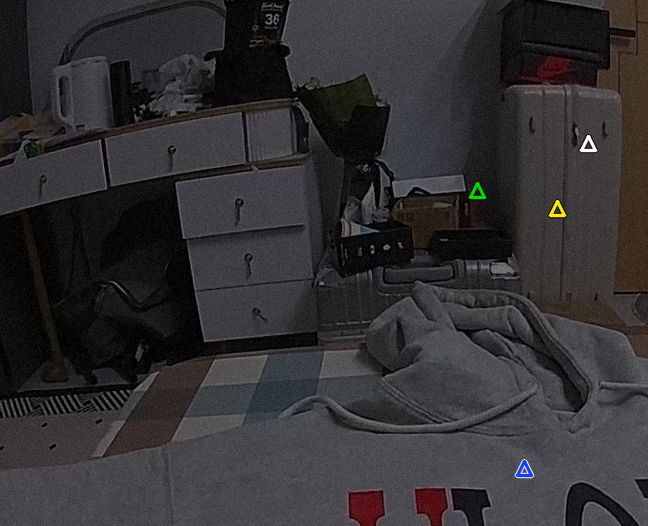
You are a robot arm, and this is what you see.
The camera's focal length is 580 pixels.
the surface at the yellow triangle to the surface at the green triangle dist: 0.48 m
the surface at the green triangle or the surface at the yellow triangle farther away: The surface at the green triangle
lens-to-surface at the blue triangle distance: 0.36 m
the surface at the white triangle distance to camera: 1.25 m
